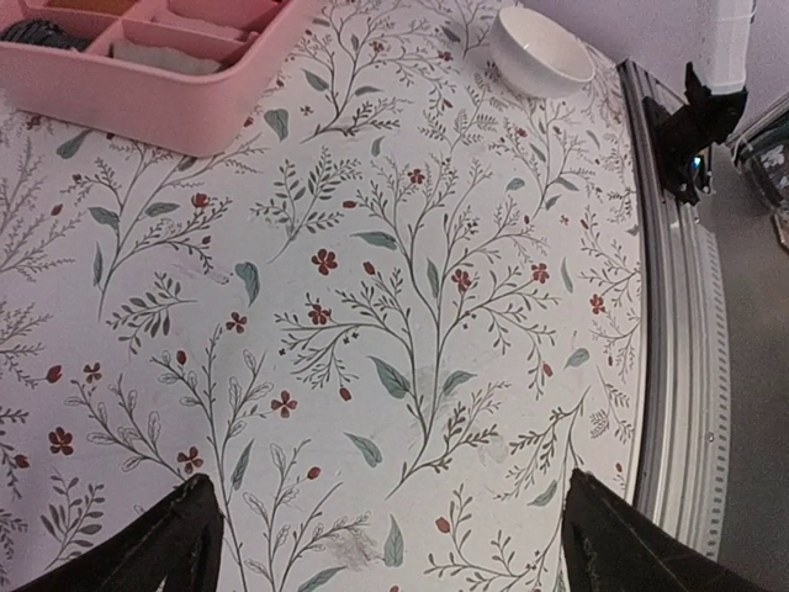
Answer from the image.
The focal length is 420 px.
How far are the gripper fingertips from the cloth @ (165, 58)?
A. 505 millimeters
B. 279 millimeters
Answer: B
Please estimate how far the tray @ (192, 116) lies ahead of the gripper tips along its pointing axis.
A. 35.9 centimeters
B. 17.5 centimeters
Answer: B
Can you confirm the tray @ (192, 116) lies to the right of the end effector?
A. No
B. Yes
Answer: A
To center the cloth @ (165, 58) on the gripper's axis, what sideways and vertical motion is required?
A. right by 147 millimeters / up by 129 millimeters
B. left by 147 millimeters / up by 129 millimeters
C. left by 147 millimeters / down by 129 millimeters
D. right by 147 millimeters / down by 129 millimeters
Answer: B
